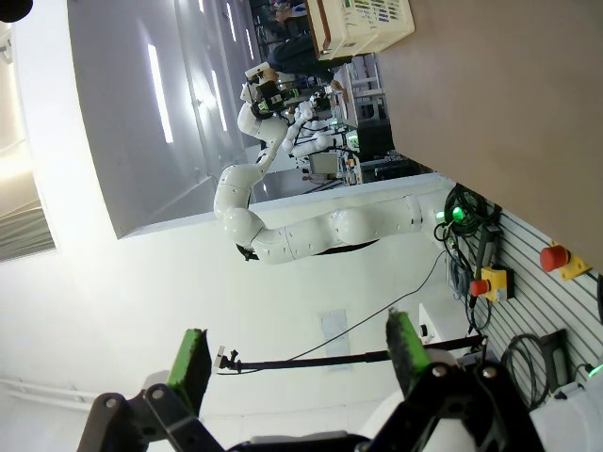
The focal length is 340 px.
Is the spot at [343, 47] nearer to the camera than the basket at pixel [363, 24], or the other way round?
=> basket at pixel [363, 24]
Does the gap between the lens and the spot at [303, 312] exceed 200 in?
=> no
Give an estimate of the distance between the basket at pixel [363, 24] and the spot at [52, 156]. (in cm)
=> 233
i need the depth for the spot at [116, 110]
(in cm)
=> 231
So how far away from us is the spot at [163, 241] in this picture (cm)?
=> 214
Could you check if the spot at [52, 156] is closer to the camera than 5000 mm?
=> yes
